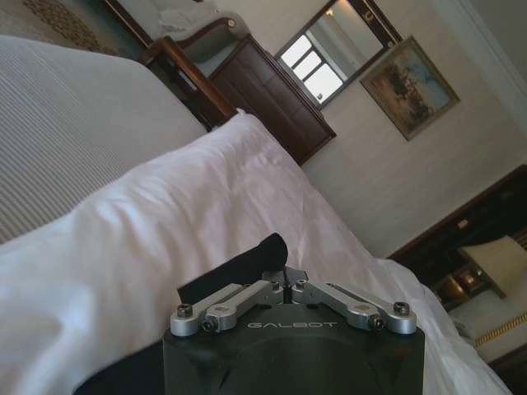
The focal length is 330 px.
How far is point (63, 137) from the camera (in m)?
0.63
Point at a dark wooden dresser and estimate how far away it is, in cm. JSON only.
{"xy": [249, 78], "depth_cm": 283.8}
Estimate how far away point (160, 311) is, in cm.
28.3
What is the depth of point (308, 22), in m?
3.05
